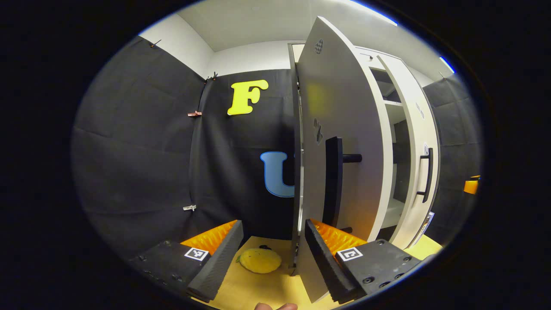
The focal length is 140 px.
what depth is pixel (207, 235) at
[mm] Roughly is fine.
=> It's 98mm away.
what depth is pixel (221, 188) at
[mm] Roughly is fine.
=> It's 864mm away.
what depth is pixel (165, 100) at
[mm] Roughly is fine.
=> It's 555mm away.
